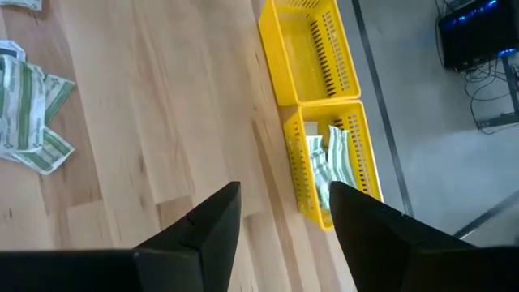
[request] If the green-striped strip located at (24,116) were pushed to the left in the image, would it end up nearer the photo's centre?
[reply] no
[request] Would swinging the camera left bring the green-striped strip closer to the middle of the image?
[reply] yes
